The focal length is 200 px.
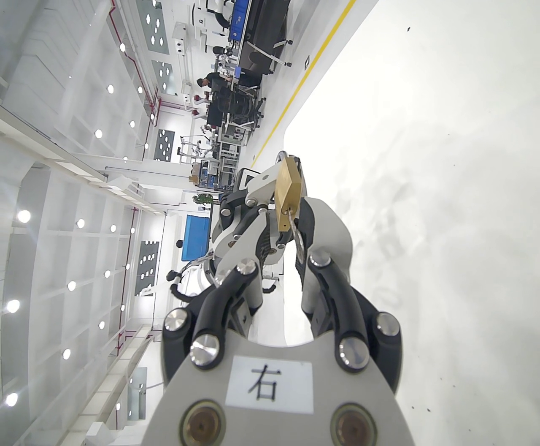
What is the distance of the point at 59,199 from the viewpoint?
358.7cm

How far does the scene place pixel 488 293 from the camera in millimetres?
151

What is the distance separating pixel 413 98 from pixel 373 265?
20.1cm

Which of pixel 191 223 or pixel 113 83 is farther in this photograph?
pixel 113 83

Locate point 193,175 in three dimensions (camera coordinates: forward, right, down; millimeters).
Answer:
(5242, -2182, -983)

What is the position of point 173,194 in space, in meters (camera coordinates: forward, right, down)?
(6.300, -3.282, -0.587)

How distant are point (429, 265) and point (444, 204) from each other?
60mm

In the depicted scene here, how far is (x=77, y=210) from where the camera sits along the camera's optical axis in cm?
408.8

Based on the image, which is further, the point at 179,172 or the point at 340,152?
the point at 179,172

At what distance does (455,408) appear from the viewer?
161 mm

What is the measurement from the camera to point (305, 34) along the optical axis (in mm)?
2467

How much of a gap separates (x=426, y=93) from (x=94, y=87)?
19.855ft

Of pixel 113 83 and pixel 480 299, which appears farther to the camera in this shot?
pixel 113 83

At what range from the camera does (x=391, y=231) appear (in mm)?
241

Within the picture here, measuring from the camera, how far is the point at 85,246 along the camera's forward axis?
14.224 ft

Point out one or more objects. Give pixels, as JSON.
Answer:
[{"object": "silver key", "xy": [296, 233]}, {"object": "brass lock", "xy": [288, 188]}, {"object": "keyhole", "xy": [288, 210]}]

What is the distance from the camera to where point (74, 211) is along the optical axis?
401.5cm

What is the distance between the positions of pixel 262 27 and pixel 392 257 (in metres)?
3.319
